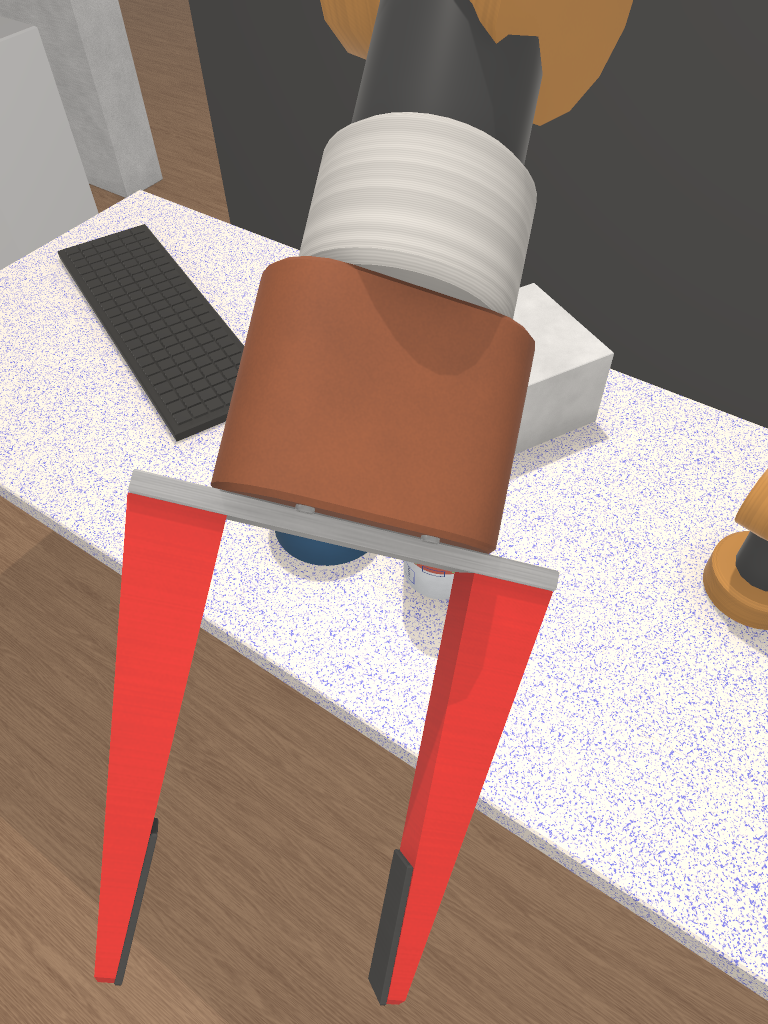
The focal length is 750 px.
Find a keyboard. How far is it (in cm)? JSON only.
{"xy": [159, 327], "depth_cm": 93.2}
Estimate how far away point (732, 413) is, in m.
1.05
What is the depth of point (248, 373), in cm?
19.4
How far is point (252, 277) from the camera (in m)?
1.03
